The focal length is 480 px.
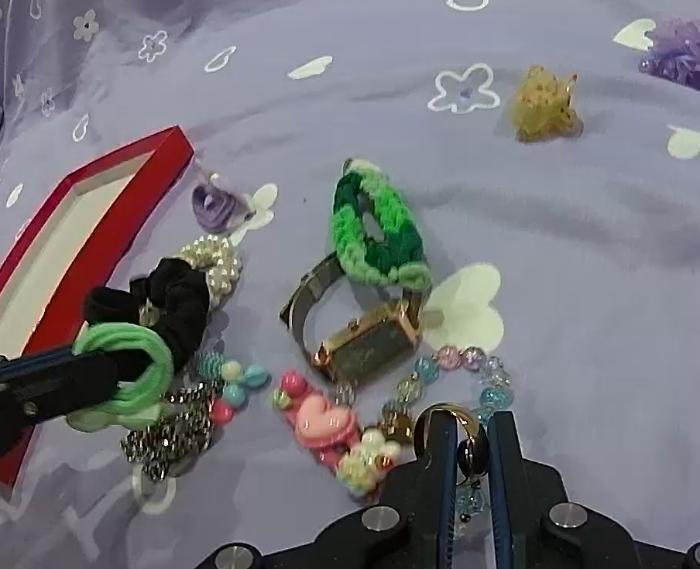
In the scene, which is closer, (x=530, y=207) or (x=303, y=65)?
(x=530, y=207)

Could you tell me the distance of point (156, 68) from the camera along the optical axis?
48.9 cm

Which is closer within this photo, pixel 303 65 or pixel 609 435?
pixel 609 435

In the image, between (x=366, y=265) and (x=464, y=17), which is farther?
(x=464, y=17)

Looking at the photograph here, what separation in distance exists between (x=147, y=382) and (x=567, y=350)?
0.15 meters

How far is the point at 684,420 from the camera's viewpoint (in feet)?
0.36

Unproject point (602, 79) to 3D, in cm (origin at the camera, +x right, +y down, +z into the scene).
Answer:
(13.7, -12.0, 22.5)

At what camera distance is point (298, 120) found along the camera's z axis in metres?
0.31

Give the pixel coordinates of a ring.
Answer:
(473, 455)

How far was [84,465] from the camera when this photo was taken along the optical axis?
20.2 cm

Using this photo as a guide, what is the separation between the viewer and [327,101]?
0.31 m

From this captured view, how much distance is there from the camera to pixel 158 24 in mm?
491

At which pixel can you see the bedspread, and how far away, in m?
(612,275), 0.154 m

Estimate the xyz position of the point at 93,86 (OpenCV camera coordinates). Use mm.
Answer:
(-352, -253, 522)

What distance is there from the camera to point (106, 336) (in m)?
0.16

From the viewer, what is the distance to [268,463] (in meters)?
0.17

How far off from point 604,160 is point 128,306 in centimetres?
21.8

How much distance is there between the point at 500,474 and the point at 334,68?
0.32 metres

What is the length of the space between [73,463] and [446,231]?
8.64 inches
